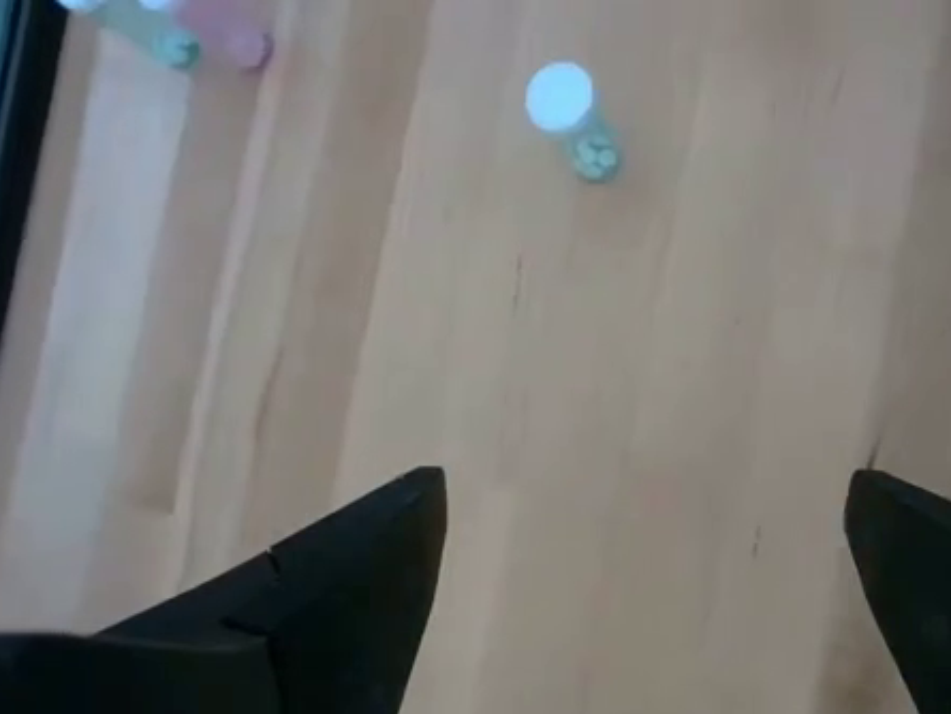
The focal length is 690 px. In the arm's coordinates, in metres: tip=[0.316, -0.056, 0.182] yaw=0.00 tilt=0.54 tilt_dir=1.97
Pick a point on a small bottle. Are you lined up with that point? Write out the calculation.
Small bottle: at (563, 99)
Spot straight below the gripper: (710, 502)
Error right in the picture: about -0.046 m
Error up in the picture: about 0.151 m
Picture right, in the arm's axes = (cos(yaw), sin(yaw)) = (cos(0.00), sin(0.00)) = (1.000, 0.000)
Picture up, in the arm's axes = (-sin(yaw), cos(yaw)) = (0.000, 1.000)
Move = error right * picture right + error up * picture up = -0.046 * (1.000, 0.000) + 0.151 * (0.000, 1.000) = (-0.046, 0.151) m
Goal = tip + move = (0.316, -0.056) + (-0.046, 0.151) = (0.270, 0.095) m
Length of the move = sqrt((-0.046)^2 + 0.151^2) = 0.158 m
Lined up (within 0.02 m)? 0.158 >= 0.02, so no
